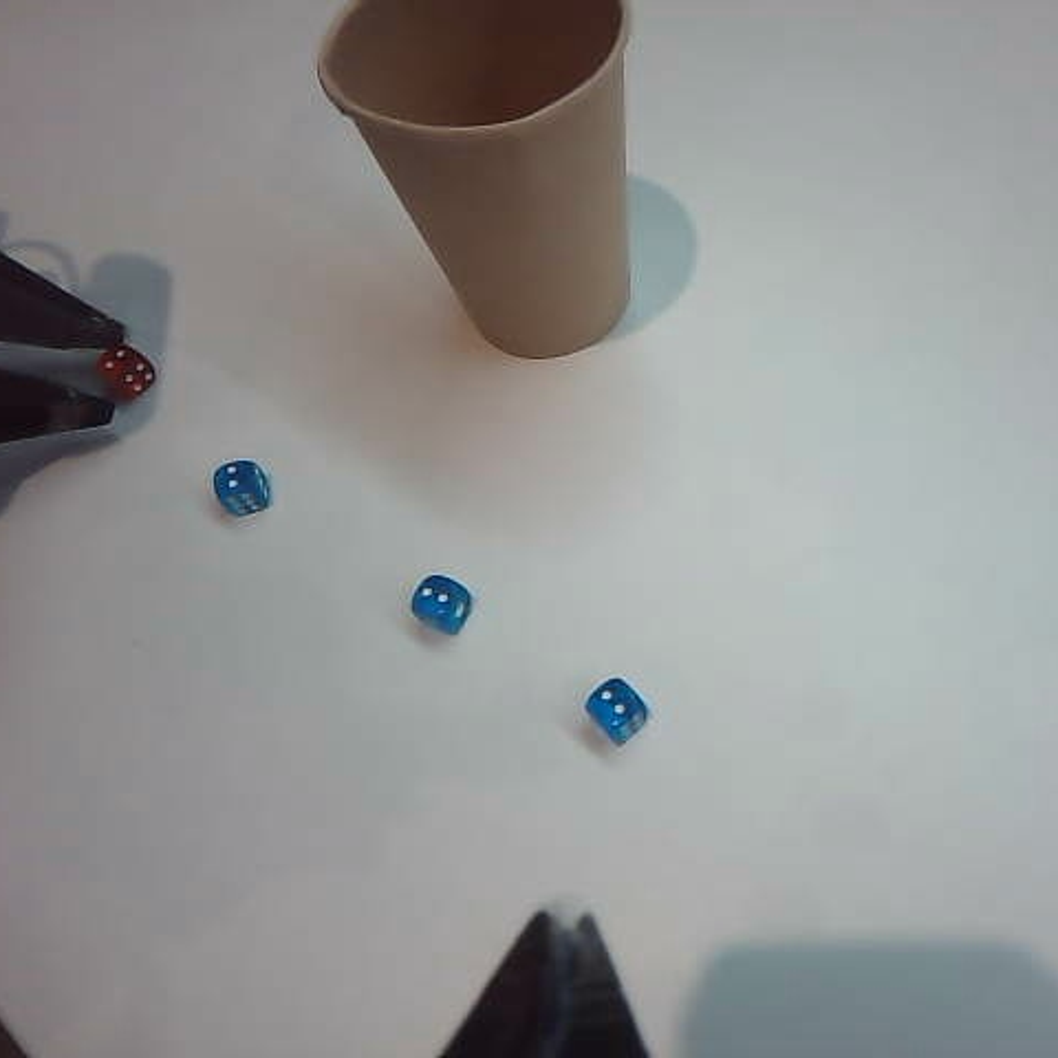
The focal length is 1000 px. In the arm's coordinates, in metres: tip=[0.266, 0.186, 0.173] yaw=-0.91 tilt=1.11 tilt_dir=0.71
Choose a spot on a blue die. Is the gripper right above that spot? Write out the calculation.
Blue die: pixel (616, 706)
Spot straight below the gripper: (676, 1048)
Error right in the image: about -0.015 m
Error up in the image: about 0.071 m
Image right, in the arm's axes = (cos(yaw), sin(yaw)) = (cos(-0.91), sin(-0.91)) = (0.614, -0.790)
Image up, in the arm's axes = (-sin(yaw), cos(yaw)) = (0.790, 0.614)
Move = error right * image right + error up * image up = -0.015 * (0.614, -0.790) + 0.071 * (0.790, 0.614) = (0.047, 0.055) m
Target = tip + move = (0.266, 0.186) + (0.047, 0.055) = (0.313, 0.241) m
Distance to move = sqrt(0.047^2 + 0.055^2) = 0.072 m
Lined up (within 0.02 m)? 0.072 >= 0.02, so no
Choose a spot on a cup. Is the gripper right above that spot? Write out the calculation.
Cup: pixel (483, 104)
Spot straight below the gripper: (676, 1048)
Error right in the image: about -0.054 m
Error up in the image: about 0.234 m
Image right, in the arm's axes = (cos(yaw), sin(yaw)) = (cos(-0.91), sin(-0.91)) = (0.614, -0.790)
Image up, in the arm's axes = (-sin(yaw), cos(yaw)) = (0.790, 0.614)
Move = error right * image right + error up * image up = -0.054 * (0.614, -0.790) + 0.234 * (0.790, 0.614) = (0.152, 0.186) m
Target = tip + move = (0.266, 0.186) + (0.152, 0.186) = (0.418, 0.372) m
Distance to move = sqrt(0.152^2 + 0.186^2) = 0.240 m
Lined up (within 0.02 m)? 0.240 >= 0.02, so no
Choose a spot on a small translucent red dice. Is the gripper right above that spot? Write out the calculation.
Small translucent red dice: pixel (126, 373)
Spot straight below the gripper: (676, 1048)
Error right in the image: about -0.172 m
Error up in the image: about 0.182 m
Image right, in the arm's axes = (cos(yaw), sin(yaw)) = (cos(-0.91), sin(-0.91)) = (0.614, -0.790)
Image up, in the arm's axes = (-sin(yaw), cos(yaw)) = (0.790, 0.614)
Move = error right * image right + error up * image up = -0.172 * (0.614, -0.790) + 0.182 * (0.790, 0.614) = (0.038, 0.248) m
Target = tip + move = (0.266, 0.186) + (0.038, 0.248) = (0.304, 0.434) m
Distance to move = sqrt(0.038^2 + 0.248^2) = 0.251 m
Lined up (within 0.02 m)? 0.251 >= 0.02, so no
